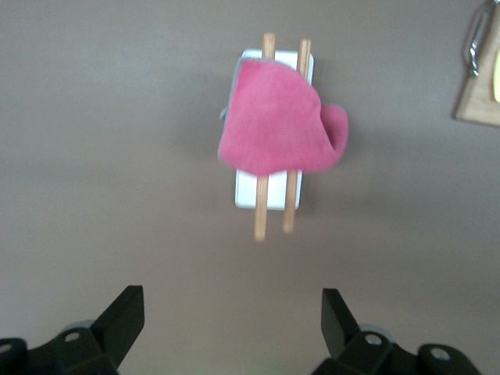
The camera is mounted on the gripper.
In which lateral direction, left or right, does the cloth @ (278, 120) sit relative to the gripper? right
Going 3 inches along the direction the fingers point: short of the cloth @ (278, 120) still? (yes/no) yes
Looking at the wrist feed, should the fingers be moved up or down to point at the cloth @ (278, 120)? up
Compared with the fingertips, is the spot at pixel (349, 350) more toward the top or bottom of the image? bottom
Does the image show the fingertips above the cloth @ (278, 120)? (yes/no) no
